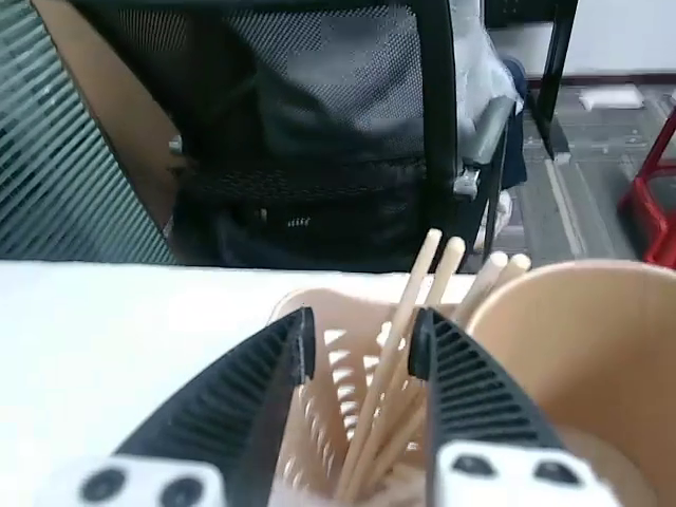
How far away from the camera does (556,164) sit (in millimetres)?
1627

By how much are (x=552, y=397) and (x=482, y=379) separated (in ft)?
0.283

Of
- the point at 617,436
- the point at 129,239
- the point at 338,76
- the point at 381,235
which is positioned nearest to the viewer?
the point at 617,436

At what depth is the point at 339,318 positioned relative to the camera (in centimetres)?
19.4

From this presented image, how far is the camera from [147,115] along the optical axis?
1.062 meters

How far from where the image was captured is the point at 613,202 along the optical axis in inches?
57.87

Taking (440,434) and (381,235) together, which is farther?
(381,235)

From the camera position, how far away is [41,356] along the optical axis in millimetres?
378

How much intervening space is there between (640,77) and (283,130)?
187.1cm

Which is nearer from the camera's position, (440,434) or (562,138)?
(440,434)

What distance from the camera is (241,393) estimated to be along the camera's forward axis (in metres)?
0.097

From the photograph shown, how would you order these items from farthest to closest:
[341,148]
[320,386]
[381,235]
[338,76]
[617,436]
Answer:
1. [381,235]
2. [341,148]
3. [338,76]
4. [320,386]
5. [617,436]

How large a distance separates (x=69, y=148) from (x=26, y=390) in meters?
0.698

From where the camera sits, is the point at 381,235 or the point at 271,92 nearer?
the point at 271,92

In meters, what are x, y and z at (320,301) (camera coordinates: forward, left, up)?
(0.189, 0.011, -0.019)

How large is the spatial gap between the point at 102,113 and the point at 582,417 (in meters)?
1.089

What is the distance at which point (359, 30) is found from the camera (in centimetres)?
49.1

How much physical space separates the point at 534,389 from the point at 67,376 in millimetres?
342

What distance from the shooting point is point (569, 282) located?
0.143 m

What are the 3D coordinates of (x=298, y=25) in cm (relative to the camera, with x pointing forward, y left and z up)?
(50.6, 5.3, 24.1)

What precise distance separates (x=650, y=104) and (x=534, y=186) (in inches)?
27.57

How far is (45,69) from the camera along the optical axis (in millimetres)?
852

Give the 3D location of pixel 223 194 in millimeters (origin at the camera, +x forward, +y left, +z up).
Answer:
(800, 211, 99)
